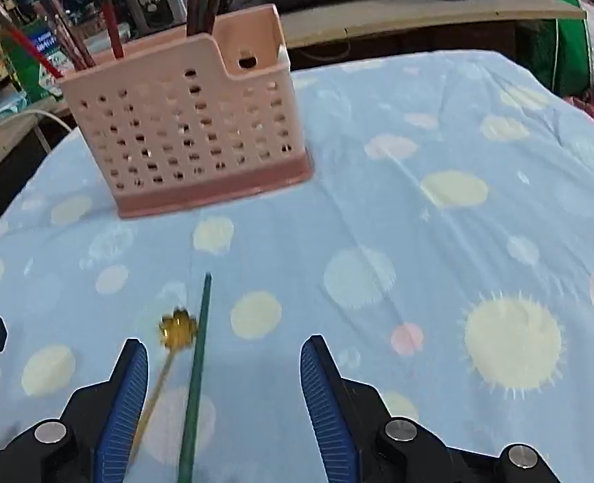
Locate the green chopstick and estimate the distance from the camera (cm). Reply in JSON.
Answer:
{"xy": [191, 442], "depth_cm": 20.6}

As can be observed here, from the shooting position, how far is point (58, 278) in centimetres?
32.7

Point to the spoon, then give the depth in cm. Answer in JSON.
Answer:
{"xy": [176, 333], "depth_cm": 25.7}

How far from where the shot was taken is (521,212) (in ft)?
0.932

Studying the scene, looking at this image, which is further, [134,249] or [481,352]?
[134,249]

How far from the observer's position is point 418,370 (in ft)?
0.711

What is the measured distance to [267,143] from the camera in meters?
0.344

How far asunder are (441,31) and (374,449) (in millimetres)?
799

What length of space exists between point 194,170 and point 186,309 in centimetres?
12.8

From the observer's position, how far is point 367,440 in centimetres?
7.9

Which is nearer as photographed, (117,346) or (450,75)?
(117,346)

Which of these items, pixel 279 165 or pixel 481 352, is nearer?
pixel 481 352

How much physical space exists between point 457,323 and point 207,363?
149mm

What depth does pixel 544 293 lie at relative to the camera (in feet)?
0.760

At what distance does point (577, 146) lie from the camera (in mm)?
330

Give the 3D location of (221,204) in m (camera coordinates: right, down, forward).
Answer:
(-0.064, -0.032, 0.356)

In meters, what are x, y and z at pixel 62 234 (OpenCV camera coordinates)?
(-0.230, -0.008, 0.374)

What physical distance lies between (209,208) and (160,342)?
134 mm

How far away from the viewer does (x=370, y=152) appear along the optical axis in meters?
0.376
